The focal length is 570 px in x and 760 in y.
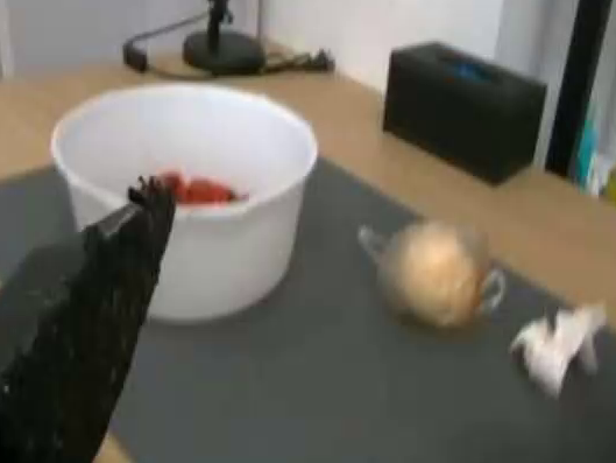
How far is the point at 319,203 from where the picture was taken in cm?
64.3

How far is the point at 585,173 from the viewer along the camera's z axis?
1.058 m

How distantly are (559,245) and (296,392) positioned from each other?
0.376 metres

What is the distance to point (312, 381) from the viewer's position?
438mm

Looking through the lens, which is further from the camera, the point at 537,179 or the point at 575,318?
the point at 537,179

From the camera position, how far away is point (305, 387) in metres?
0.434

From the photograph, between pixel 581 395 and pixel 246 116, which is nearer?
pixel 581 395

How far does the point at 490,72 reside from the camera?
2.691ft

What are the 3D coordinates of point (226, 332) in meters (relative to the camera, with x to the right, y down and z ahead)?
(-0.065, 0.061, 0.469)

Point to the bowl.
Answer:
[188,182]

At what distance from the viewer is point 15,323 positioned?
0.284 feet

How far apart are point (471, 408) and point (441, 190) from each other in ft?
1.101

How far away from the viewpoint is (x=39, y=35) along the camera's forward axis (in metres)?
1.216

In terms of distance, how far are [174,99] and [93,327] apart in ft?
1.733

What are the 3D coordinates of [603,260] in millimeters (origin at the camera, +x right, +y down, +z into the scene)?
(337, 25, 616)

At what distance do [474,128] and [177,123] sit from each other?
397 mm

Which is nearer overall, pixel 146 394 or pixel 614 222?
pixel 146 394

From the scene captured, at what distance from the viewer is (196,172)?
62.8 centimetres
